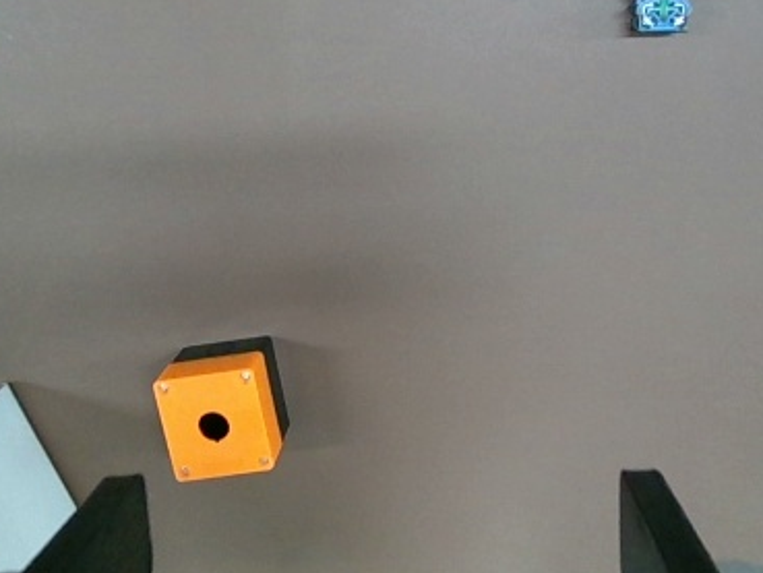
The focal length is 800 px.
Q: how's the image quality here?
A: a bit soft and grainy
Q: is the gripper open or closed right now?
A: it's open, with the fingers wide apart.
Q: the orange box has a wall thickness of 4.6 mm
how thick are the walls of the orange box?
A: 4.6 mm
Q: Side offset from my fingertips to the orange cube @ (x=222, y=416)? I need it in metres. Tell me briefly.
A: Probably 0.139 meters left.
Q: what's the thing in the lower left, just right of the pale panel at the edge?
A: orange and black box with a round hole
